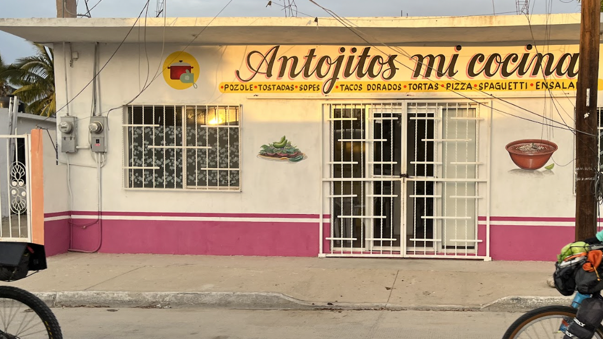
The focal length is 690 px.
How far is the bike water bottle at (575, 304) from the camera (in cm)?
393.2
